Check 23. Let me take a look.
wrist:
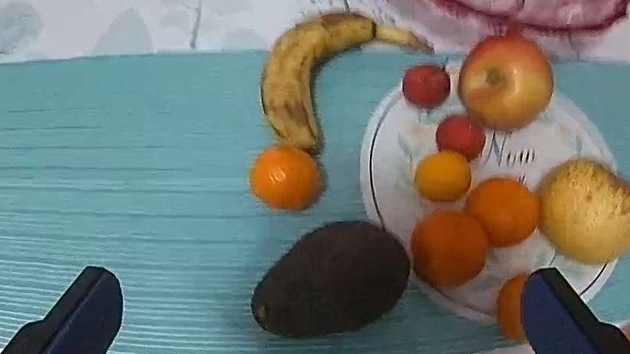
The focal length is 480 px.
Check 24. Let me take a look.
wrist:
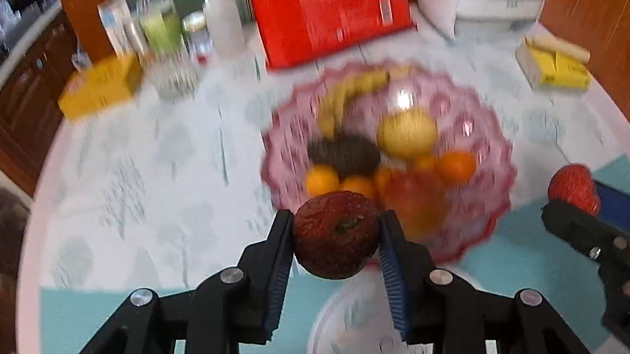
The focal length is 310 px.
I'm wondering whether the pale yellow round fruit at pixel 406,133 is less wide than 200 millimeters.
Yes.
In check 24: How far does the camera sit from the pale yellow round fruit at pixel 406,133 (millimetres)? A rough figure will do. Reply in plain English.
I'd say 323 millimeters.
